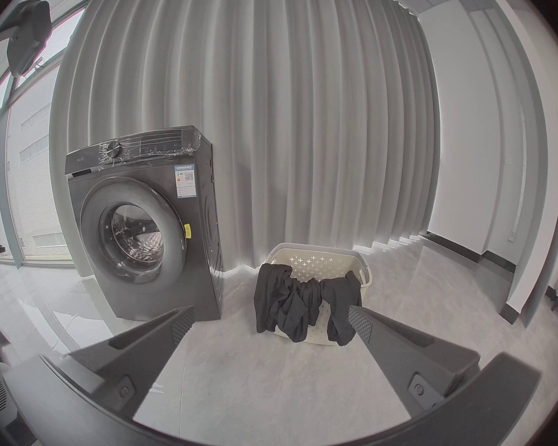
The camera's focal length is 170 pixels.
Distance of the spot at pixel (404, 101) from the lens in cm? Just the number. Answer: 108.3
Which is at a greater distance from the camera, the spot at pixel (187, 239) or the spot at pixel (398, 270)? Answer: spot at pixel (398, 270)
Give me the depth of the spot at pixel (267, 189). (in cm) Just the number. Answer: 109.0
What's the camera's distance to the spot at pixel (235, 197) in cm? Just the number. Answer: 103.4
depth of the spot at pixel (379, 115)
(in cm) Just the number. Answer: 107.4
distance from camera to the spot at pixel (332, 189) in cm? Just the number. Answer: 115.6
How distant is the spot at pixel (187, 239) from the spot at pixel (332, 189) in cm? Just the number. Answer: 97.2
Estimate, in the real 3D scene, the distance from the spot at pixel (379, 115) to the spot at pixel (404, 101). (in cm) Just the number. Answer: 39.6
